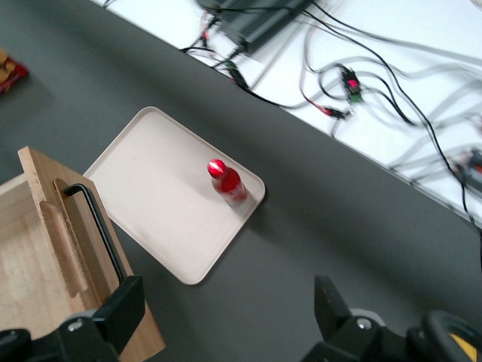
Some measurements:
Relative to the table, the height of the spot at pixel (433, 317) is 50.9 cm.
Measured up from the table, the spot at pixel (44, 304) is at 26.0 cm.
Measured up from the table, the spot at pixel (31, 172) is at 33.9 cm.
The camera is 61.9 cm above the table.
